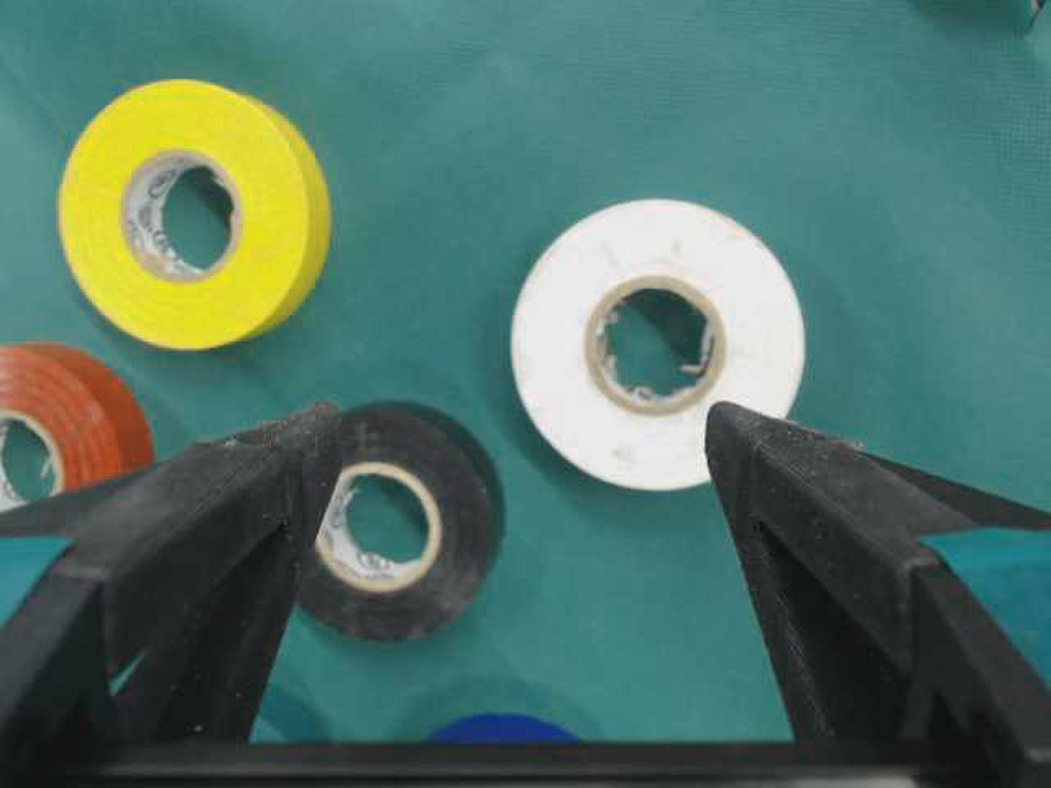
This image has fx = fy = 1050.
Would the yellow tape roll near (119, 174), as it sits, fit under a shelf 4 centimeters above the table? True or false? true
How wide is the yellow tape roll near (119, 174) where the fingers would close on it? Approximately 7.8 centimeters.
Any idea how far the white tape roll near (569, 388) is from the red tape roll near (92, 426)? About 14.0 centimeters apart.
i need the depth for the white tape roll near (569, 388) It's 27.6 centimeters away.
